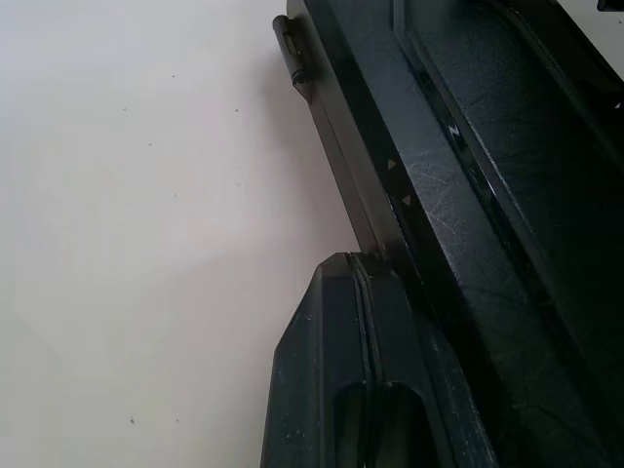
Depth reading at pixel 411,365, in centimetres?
6.0
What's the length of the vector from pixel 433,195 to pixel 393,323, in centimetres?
2.9
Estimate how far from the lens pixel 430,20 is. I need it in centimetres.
10.3
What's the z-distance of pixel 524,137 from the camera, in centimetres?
8.8
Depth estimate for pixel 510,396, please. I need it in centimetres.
6.5
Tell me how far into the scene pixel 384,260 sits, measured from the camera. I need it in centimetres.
8.4
